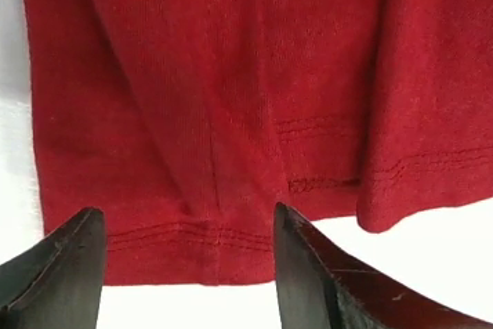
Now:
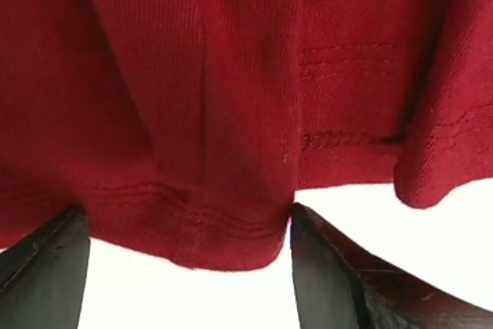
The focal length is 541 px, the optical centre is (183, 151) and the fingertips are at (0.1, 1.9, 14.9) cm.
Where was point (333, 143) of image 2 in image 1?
[308, 187]
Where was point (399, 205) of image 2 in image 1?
[361, 231]
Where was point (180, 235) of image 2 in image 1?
[204, 258]
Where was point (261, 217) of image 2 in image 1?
[264, 233]
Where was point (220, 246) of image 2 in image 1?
[235, 260]
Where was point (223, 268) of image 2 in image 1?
[238, 282]
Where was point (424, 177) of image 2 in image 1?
[374, 209]
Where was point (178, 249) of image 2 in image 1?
[204, 270]
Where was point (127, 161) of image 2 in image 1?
[161, 206]
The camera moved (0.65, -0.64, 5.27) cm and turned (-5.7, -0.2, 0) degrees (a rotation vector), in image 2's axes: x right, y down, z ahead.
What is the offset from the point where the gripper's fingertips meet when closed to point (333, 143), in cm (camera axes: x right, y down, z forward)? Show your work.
Same point in image 1: (308, 187)
Lens distortion: small
With the camera's turn undone = (308, 187) rotated by (5.7, 0.2, 0) degrees = (310, 133)
Disparity in x = 310 - 333 = -23 px
Pixels from centre = 310 - 183 = 127 px
Depth = (focal length * move right - pixels from centre * move ahead) / disparity = (541 * 0.65 - 127 * 5.27) / (-23) = (351.65 - 669.29) / (-23) = -317.64 / (-23) = 13.8 cm
Right of the camera = (x - centre x) * depth / focal length = (333 - 183) * 13.8 / 541 = 3.8 cm
Down from the camera = (y - centre y) * depth / focal length = (143 - 151) * 13.8 / 541 = -0.2 cm
From the fingertips = (right, down, depth) - fingertips = (3.8, -0.2, 13.8) - (0.1, 1.9, 14.9) = (3.7, -2.1, -1.1) cm
Is that point where the fingertips would close? no
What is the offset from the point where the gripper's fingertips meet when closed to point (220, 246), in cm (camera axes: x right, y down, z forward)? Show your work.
Same point in image 1: (235, 260)
Lens distortion: small
With the camera's turn undone = (235, 260) rotated by (5.7, 0.2, 0) degrees = (236, 205)
Disparity in y = 205 - 246 = -41 px
Pixels from centre = 205 - 151 = 54 px
Depth = (focal length * move down - pixels from centre * move ahead) / disparity = (541 * (-0.64) - 54 * 5.27) / (-41) = (-346.24 - 284.58) / (-41) = -630.82 / (-41) = 15.4 cm
Right of the camera = (x - centre x) * depth / focal length = (220 - 183) * 15.4 / 541 = 1.1 cm
Down from the camera = (y - centre y) * depth / focal length = (246 - 151) * 15.4 / 541 = 2.7 cm
From the fingertips = (right, down, depth) - fingertips = (1.1, 2.7, 15.4) - (0.1, 1.9, 14.9) = (1.0, 0.8, 0.5) cm
Is that point where the fingertips would close? yes
